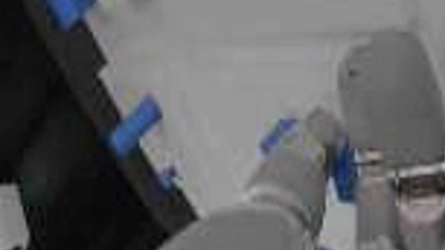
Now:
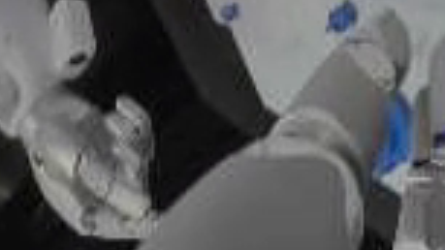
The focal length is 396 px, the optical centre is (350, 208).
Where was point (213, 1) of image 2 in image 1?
[153, 166]
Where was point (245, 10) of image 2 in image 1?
[183, 172]
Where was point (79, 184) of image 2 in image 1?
out of view
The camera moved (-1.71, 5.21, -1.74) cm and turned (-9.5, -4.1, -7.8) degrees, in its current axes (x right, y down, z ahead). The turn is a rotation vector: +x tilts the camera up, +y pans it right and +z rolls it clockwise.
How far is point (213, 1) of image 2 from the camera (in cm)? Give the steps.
Same point in image 1: (153, 166)
Lens distortion: too large to triangulate
Depth by eye: about 37.8 cm
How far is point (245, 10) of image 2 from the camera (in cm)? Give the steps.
Same point in image 1: (183, 172)
Lens distortion: too large to triangulate
Depth by eye: about 35.0 cm
